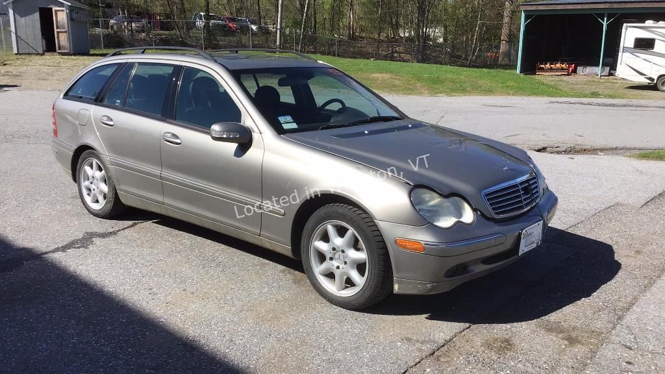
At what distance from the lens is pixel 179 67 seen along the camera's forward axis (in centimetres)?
498

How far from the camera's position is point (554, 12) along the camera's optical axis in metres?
30.2

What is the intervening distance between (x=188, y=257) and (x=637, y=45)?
25.3 meters

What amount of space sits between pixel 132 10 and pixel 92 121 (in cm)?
4598

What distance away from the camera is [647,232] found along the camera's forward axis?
18.3 ft

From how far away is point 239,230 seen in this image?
4438 millimetres

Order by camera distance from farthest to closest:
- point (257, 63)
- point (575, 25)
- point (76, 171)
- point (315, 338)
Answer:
point (575, 25) > point (76, 171) > point (257, 63) > point (315, 338)

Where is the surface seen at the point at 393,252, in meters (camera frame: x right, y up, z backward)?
(0.38, -0.40, -3.56)

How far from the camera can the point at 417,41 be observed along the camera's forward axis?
55.0 m

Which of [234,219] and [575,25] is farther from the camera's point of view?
[575,25]

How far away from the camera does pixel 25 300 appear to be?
13.0 ft

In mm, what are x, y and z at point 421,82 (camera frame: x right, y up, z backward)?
(3691, 4367, -24234)

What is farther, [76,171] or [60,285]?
[76,171]

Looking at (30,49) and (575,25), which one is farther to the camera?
(575,25)

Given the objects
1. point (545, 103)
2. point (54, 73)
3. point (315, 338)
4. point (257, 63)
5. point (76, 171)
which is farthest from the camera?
point (54, 73)

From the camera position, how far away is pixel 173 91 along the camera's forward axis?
493cm

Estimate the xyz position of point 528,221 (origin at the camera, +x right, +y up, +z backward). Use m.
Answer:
(1.33, -0.23, -3.95)

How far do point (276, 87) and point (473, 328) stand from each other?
8.03ft

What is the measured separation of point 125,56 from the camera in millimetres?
5727

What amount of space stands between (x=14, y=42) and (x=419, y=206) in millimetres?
31455

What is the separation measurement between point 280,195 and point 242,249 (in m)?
1.17

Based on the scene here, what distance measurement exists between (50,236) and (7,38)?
28987mm

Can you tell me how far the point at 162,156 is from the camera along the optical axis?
4852 millimetres
